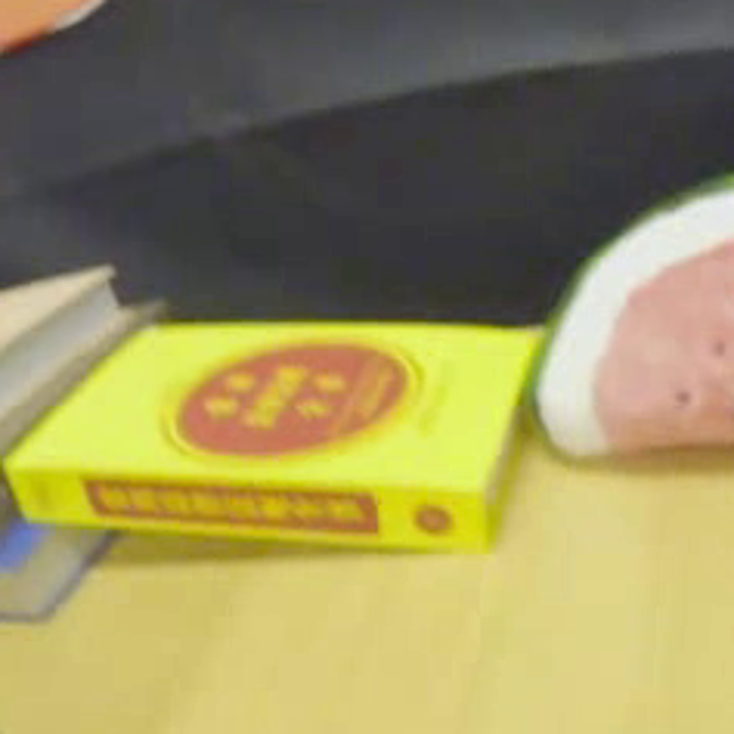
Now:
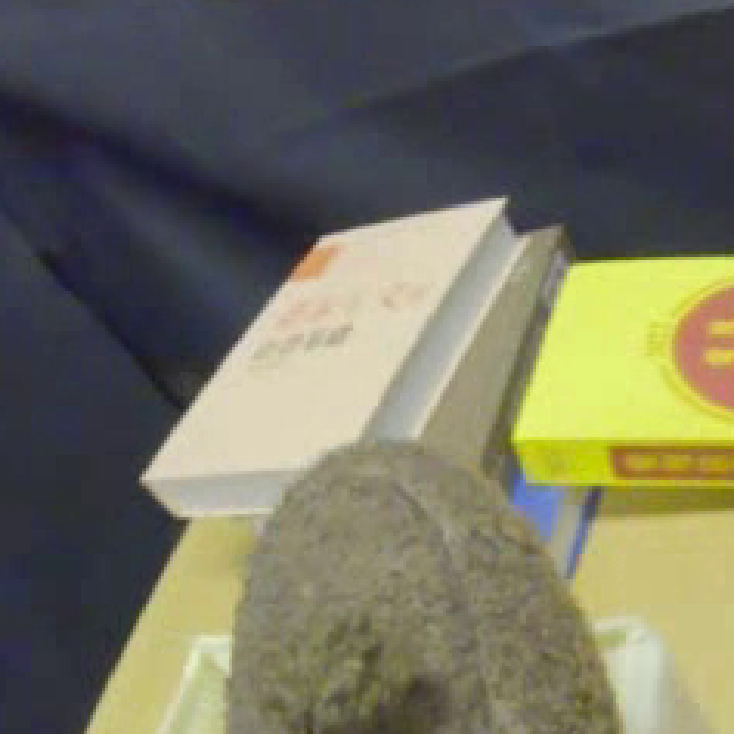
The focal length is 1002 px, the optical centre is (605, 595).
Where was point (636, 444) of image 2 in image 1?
[105, 477]
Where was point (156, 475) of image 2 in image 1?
out of view
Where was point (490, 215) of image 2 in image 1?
[94, 283]
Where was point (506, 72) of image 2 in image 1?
[170, 157]
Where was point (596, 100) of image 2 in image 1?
[243, 188]
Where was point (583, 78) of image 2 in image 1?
[235, 166]
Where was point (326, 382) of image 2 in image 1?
out of view
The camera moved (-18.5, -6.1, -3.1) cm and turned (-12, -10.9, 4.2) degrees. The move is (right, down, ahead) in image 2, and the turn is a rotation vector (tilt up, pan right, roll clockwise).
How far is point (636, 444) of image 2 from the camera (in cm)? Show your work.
Same point in image 1: (105, 477)
Lens distortion: too large to triangulate
Depth by eye ≈ 50.1 cm
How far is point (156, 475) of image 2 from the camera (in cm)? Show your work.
Same point in image 1: out of view, so can't triangulate
Depth by eye ≈ 54.4 cm
